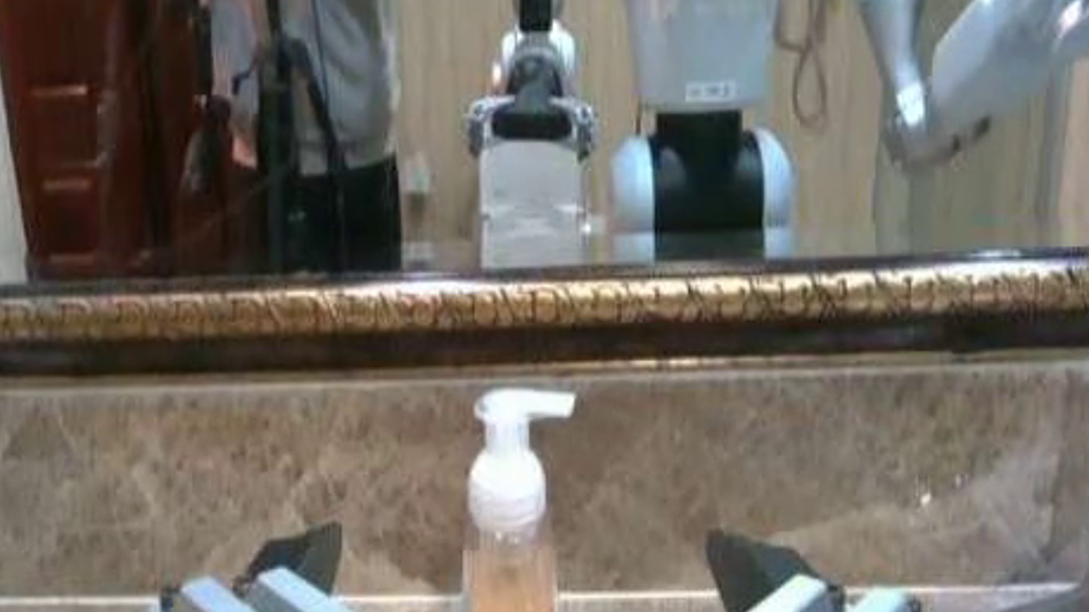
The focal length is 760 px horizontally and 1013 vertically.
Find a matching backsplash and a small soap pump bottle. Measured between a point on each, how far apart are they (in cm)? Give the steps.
Matching backsplash: at (938, 473), depth: about 48.5 cm
Small soap pump bottle: at (511, 556), depth: about 39.1 cm
Offset across the image: about 27.7 cm
Depth offset = 48.5 - 39.1 = 9.4 cm
Distance = sqrt(offset across the image^2 + depth offset^2) = sqrt(27.7^2 + 9.4^2) = 29.3 cm
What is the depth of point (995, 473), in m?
0.483
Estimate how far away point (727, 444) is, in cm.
49.0
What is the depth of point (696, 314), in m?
0.470
